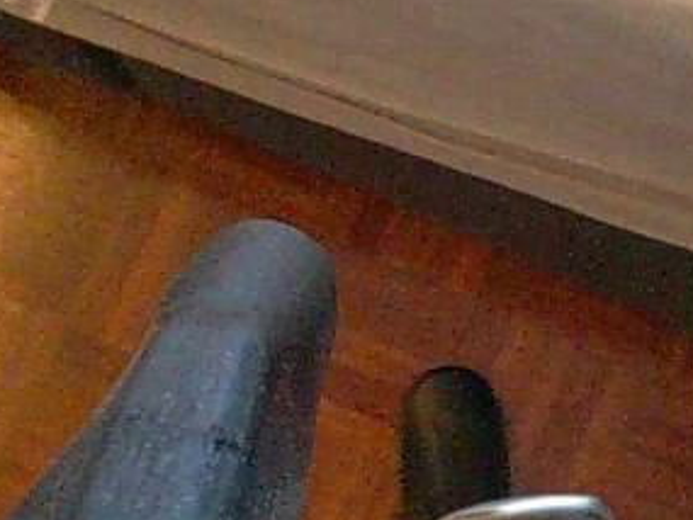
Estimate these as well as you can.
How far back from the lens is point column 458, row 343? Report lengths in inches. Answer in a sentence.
Relative to the camera, point column 458, row 343 sits at a depth of 26.6 inches.

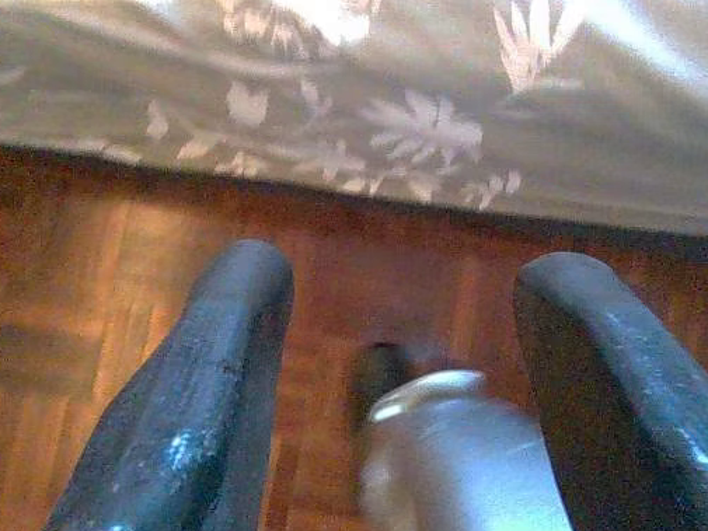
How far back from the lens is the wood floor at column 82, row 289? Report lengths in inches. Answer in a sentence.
Relative to the camera, the wood floor at column 82, row 289 sits at a depth of 26.9 inches.

